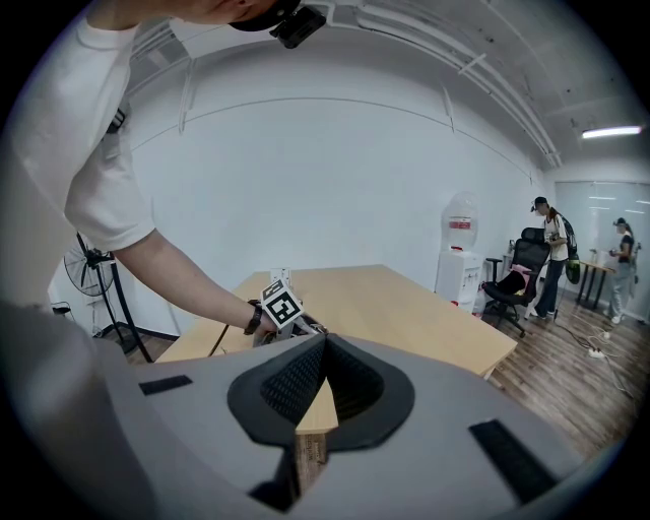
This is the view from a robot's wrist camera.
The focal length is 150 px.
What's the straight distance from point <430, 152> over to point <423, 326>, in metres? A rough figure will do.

1.51 metres

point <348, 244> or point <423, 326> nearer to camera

point <423, 326>

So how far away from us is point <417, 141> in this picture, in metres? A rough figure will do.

1.07 metres

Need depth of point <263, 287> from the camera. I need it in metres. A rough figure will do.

0.80 metres

